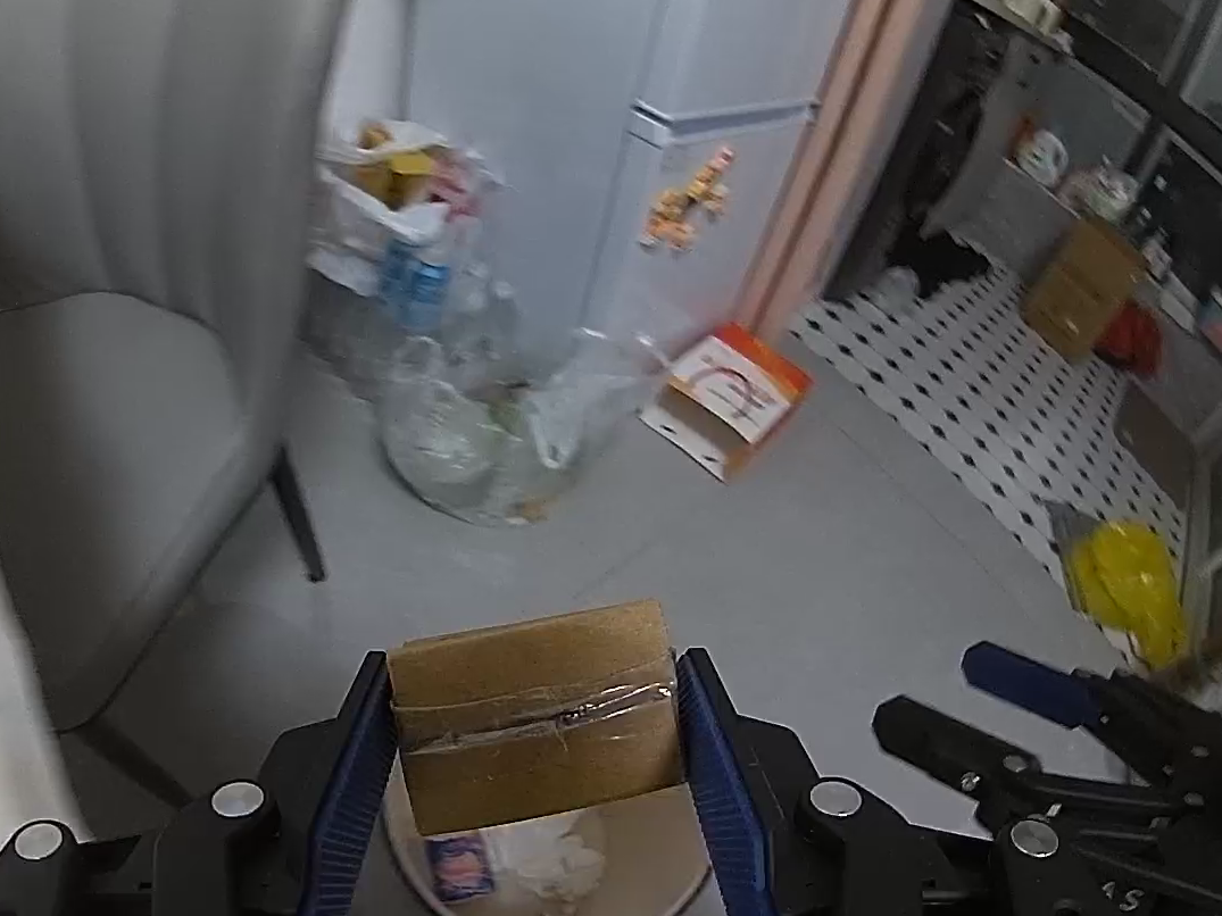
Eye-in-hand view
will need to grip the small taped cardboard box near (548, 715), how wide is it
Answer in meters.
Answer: about 0.044 m
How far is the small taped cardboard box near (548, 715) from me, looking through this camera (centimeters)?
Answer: about 10.6 cm
